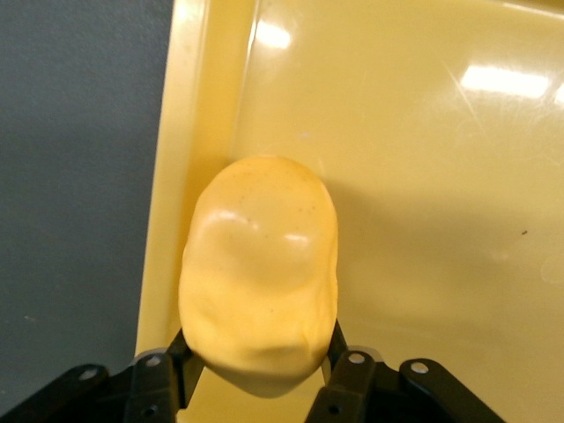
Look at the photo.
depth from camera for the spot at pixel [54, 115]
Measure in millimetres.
~171 mm
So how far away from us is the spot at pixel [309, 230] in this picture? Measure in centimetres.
~12.0 cm
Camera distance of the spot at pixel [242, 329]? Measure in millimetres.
~117 mm
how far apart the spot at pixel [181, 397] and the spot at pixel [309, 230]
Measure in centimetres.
~7.8 cm
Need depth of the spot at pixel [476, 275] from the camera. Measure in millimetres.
~175 mm
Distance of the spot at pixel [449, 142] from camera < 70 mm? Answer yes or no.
No
